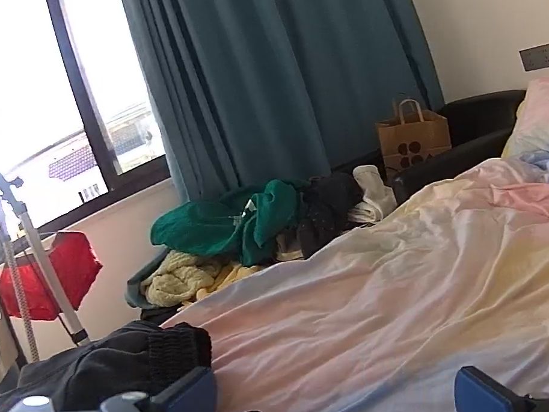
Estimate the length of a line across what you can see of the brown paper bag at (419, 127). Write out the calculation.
Real size ≈ 27.7 cm
Edges: (380, 145), (443, 117)
Apparent size = √((443 - 380)² + (145 - 117)²) = 69 px
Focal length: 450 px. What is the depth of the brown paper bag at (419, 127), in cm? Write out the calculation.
Depth = focal length · real size / apparent size = 450 · 27.7 / 69 = 180.7 cm
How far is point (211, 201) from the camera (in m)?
1.655
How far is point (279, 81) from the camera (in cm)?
173.3
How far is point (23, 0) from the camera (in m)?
1.420
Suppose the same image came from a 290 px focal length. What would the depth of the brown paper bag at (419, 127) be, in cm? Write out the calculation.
Depth = focal length · real size / apparent size = 290 · 27.7 / 69 = 116.4 cm
